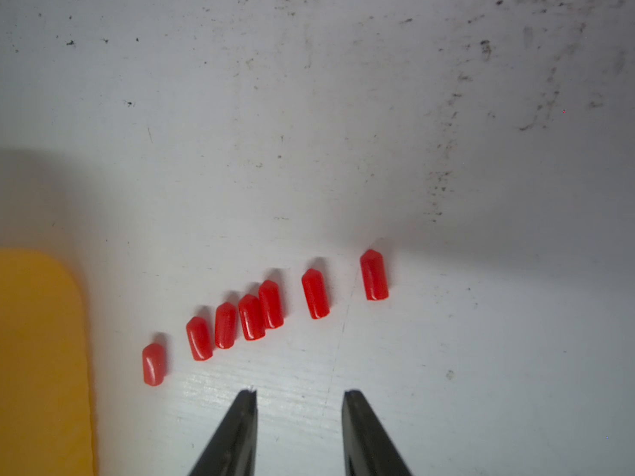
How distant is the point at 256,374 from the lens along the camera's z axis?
167mm

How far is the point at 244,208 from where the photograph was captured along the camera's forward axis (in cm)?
16.3

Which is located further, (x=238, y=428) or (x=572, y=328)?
(x=572, y=328)

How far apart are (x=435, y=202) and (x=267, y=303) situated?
0.327 feet

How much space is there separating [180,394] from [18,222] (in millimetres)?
159

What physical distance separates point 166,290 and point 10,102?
164 millimetres

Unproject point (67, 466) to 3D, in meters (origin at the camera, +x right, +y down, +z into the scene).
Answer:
(-0.151, 0.129, 0.161)

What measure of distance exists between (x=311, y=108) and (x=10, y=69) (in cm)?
20.8

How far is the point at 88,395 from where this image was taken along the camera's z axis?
0.588 ft

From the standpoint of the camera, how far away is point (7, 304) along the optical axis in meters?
0.130

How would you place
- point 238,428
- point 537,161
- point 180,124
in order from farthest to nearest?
point 180,124 > point 537,161 > point 238,428

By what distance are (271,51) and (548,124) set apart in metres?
0.140

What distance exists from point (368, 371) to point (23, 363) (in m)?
0.179

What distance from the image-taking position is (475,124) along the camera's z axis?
0.147 meters

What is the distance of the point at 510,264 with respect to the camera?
0.489 feet

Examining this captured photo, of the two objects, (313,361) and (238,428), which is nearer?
(238,428)

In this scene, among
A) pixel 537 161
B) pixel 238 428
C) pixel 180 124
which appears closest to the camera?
pixel 238 428

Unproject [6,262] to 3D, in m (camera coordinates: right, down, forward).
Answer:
(-0.170, 0.012, 0.143)

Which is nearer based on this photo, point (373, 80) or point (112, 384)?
point (373, 80)

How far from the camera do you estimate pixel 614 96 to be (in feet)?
0.460

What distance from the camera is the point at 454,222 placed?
0.151m

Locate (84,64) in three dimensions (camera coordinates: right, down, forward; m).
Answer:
(-0.147, -0.102, 0.171)

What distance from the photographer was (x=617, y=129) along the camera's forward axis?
5.55 inches
